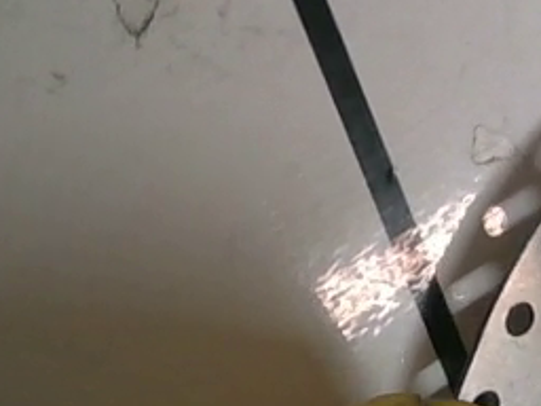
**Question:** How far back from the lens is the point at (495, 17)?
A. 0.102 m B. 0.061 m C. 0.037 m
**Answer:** A

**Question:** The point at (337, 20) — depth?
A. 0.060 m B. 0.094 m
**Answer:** B

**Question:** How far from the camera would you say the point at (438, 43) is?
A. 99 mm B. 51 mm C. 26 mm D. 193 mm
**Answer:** A

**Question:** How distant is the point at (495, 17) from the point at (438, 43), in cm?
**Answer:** 0.9 cm

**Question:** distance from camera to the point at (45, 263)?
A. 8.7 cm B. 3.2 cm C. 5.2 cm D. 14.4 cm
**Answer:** A

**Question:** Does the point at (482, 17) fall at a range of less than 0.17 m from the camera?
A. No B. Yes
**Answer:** B

